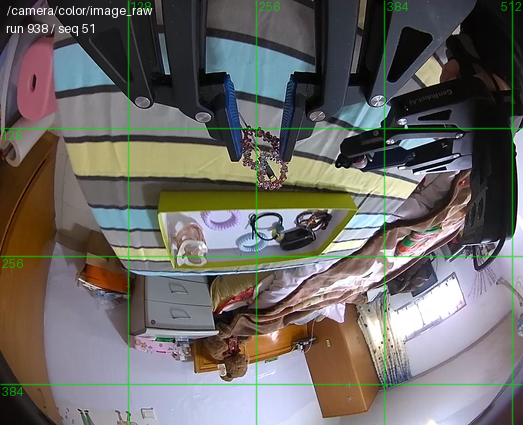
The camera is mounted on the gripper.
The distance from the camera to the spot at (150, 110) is 5.7 inches.
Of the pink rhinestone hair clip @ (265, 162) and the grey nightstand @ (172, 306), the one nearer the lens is the pink rhinestone hair clip.
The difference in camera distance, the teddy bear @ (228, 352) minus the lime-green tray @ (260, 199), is 30.1 inches.
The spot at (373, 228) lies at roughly 17.5 inches from the camera.
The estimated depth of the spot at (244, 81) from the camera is 5.9 inches.
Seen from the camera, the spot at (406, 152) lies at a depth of 6.0 inches.
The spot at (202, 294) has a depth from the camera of 39.9 inches.
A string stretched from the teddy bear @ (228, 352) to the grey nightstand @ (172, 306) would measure 20.1 inches.
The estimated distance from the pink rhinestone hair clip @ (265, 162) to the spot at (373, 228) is 16.6 inches.
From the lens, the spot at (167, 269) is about 14.6 inches away.
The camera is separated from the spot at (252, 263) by 13.7 inches.
